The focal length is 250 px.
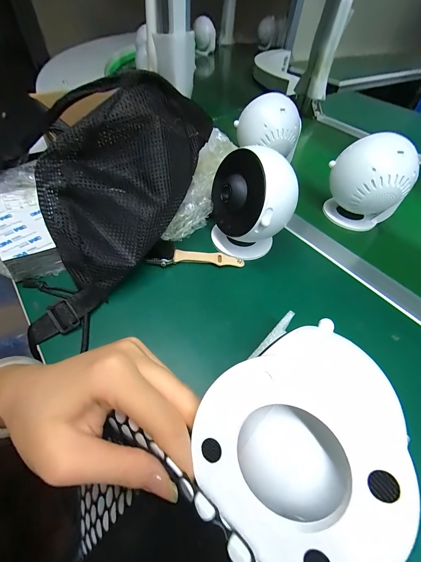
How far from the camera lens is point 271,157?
10.67 inches

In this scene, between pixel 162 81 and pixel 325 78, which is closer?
pixel 162 81

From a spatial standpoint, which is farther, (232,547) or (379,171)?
(379,171)

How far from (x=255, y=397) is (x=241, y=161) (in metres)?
0.253

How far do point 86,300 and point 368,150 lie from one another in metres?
0.393

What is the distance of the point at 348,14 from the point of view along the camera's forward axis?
0.606 m

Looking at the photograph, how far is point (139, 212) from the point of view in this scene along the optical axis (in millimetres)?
262

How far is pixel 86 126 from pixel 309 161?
801mm

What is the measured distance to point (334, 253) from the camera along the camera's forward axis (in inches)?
14.73

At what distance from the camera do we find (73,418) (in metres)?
0.117

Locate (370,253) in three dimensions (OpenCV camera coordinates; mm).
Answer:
(277, -48, 439)

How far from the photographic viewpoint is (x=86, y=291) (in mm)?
262

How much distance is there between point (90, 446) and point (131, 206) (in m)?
0.210

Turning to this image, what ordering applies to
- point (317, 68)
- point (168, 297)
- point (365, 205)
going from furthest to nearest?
point (317, 68) → point (365, 205) → point (168, 297)

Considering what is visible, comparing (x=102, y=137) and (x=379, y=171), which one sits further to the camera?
(x=379, y=171)

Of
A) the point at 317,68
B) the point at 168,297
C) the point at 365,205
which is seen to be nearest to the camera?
the point at 168,297

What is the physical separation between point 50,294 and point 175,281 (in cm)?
14.0

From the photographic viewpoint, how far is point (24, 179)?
32.2 centimetres

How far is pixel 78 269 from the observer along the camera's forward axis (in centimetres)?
25.0

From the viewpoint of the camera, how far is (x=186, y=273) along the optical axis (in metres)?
0.322

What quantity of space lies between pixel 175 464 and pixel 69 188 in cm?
23.6

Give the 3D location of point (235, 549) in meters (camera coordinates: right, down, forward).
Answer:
(0.010, 0.104, 0.099)

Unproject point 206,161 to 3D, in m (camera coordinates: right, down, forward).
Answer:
(-0.006, -0.184, 0.391)
